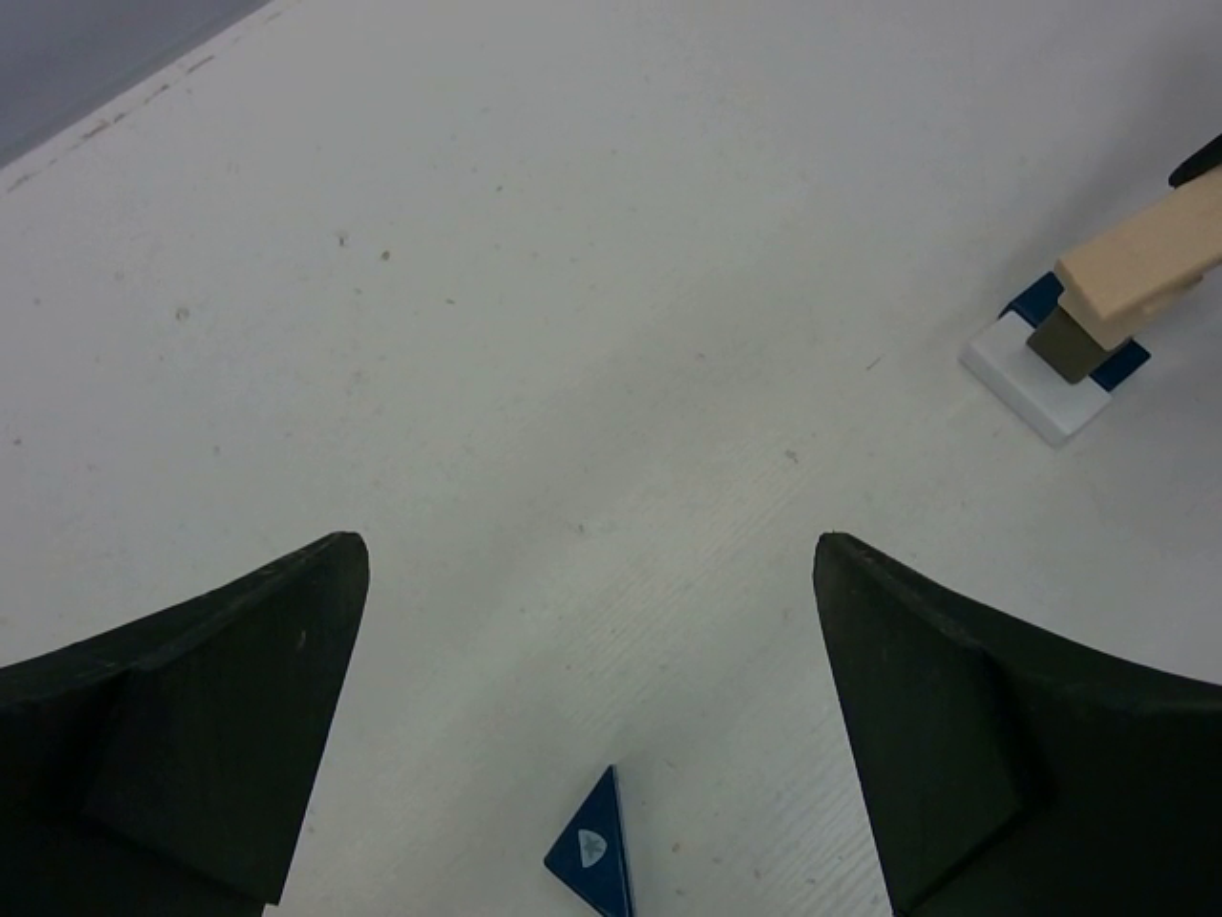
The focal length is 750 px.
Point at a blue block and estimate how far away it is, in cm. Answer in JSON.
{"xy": [587, 858], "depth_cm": 26.2}
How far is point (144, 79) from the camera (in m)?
0.442
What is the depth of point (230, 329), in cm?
37.8
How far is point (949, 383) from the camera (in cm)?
35.2
